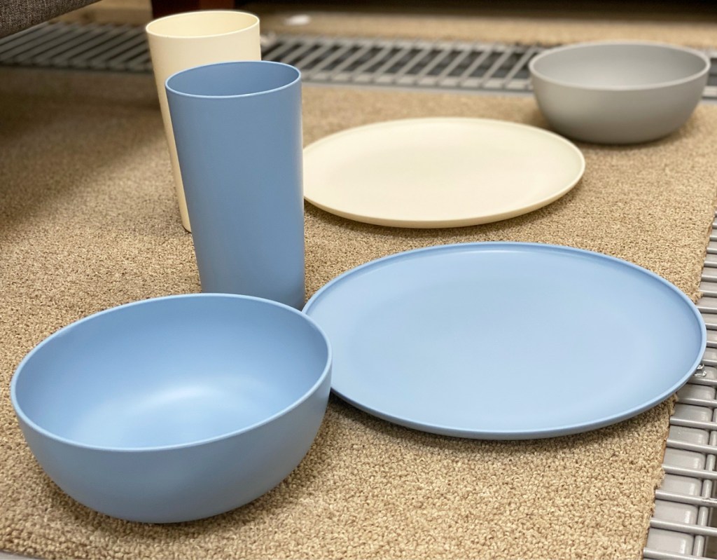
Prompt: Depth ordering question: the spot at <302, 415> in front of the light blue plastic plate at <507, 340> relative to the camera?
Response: Yes

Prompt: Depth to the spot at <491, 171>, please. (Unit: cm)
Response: 116.8

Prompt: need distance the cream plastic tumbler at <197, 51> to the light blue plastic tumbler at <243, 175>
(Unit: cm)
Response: 16.8

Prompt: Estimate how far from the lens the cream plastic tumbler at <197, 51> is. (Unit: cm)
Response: 99.4

